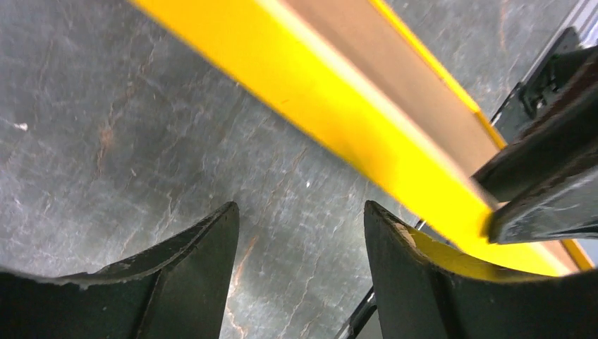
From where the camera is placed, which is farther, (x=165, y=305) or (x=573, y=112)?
(x=573, y=112)

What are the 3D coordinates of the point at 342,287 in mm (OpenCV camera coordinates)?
(47, 143, 373)

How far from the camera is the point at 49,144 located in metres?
0.247

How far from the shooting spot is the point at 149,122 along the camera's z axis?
0.277 metres

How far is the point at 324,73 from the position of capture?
91 mm

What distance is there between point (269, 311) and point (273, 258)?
2.32 inches

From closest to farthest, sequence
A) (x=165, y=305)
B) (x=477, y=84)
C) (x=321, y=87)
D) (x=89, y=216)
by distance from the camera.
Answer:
(x=165, y=305) < (x=321, y=87) < (x=89, y=216) < (x=477, y=84)

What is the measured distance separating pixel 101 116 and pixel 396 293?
0.276 metres

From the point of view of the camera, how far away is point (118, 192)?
269mm

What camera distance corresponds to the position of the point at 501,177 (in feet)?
0.388

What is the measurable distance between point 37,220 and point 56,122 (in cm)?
8.1

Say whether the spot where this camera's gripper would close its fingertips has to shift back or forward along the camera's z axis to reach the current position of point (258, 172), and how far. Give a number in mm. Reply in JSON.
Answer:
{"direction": "forward", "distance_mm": 173}

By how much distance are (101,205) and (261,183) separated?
5.76 inches

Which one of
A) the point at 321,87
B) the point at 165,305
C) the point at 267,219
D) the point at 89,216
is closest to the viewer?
the point at 165,305

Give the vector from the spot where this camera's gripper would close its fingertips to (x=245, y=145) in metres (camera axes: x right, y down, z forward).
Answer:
(-0.058, -0.045, 0.165)

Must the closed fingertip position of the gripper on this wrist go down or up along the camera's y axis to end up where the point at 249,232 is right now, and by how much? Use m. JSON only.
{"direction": "down", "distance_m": 0.047}

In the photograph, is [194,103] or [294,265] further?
[294,265]

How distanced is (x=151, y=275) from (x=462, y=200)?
10.1 cm

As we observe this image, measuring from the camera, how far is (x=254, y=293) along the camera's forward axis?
0.326 meters

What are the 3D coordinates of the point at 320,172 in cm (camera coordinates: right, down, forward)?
(1.9, 0.2, 35.3)

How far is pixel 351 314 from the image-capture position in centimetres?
38.1

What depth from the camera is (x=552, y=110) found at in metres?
0.112

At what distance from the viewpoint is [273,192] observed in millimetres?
330

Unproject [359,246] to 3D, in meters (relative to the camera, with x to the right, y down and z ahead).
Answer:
(0.070, 0.094, 0.381)

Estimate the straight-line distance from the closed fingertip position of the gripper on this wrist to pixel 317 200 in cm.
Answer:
20.5

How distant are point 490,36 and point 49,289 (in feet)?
1.904

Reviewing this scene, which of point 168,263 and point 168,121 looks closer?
point 168,263
